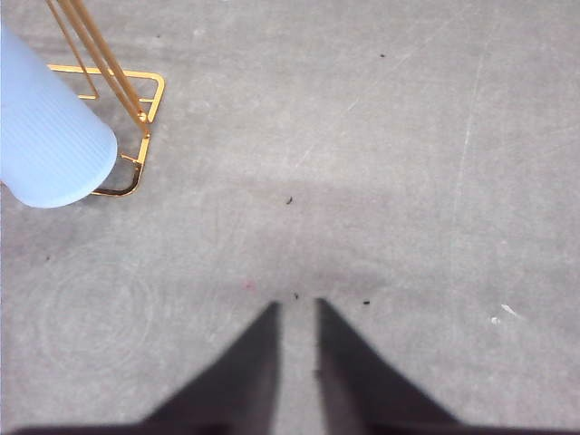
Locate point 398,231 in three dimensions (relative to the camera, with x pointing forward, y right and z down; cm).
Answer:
(32.9, 8.1, 1.2)

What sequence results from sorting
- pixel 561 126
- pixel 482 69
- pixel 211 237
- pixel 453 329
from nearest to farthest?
1. pixel 453 329
2. pixel 211 237
3. pixel 561 126
4. pixel 482 69

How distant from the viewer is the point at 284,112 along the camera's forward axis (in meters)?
0.376

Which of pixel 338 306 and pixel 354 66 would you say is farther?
pixel 354 66

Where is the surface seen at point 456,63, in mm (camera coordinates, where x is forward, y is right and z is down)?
(400, 154, -148)

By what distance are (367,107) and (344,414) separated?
0.336 metres

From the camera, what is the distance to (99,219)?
0.333 m

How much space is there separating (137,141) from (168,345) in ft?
0.588

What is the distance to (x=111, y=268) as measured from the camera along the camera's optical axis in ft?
1.038

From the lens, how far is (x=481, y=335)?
0.297m

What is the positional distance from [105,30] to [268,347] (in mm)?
431

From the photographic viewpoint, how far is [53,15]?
415 millimetres

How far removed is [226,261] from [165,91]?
0.586 ft

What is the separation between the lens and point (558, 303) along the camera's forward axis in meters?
0.307

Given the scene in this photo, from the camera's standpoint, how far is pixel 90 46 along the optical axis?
0.267m

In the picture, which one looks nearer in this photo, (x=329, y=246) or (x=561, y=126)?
(x=329, y=246)

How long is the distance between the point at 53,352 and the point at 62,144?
14.7cm

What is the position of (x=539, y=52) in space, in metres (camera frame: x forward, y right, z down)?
(0.406, 0.239, -0.162)

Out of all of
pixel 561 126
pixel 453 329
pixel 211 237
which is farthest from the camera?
pixel 561 126

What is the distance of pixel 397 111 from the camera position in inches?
14.85

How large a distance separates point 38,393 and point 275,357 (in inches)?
10.44

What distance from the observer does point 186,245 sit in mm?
324
